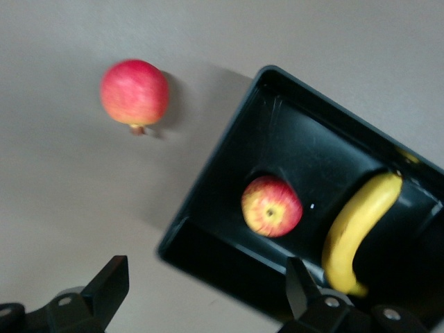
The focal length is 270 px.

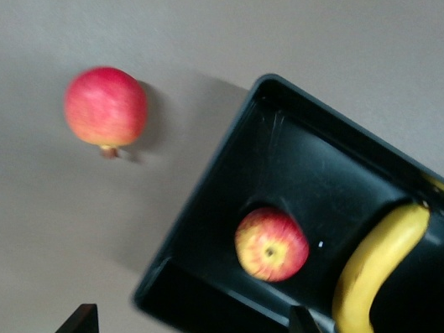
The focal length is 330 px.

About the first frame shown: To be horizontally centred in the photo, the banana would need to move left.
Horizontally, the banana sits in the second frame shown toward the right.
